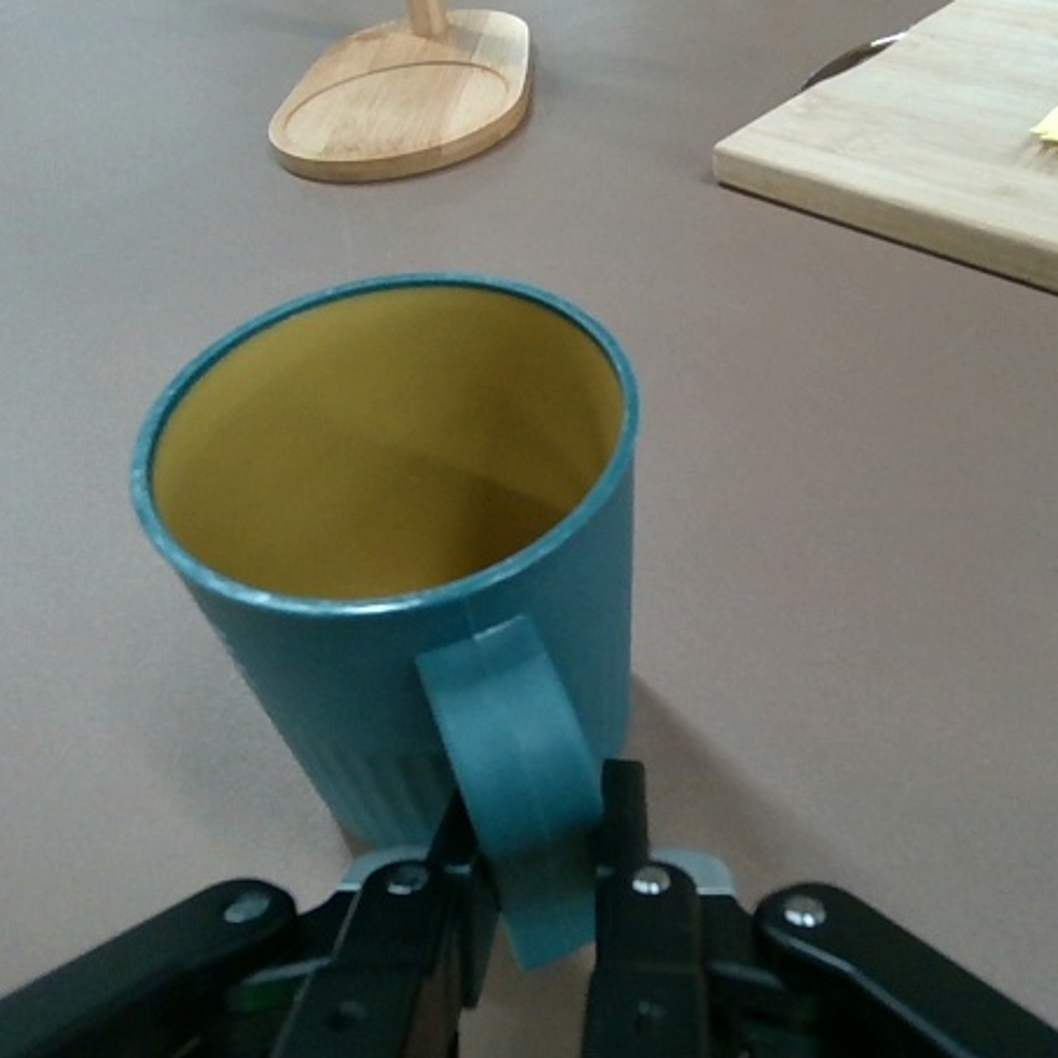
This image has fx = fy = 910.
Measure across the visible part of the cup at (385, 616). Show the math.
True size ≈ 7.1 cm
Opposite edges: (205, 612), (630, 623)
Size in pixels = √((630 − 205)² + (623 − 612)²) = 425 px
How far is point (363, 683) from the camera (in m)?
0.13
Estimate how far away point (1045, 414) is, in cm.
27.3
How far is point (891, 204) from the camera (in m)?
0.34
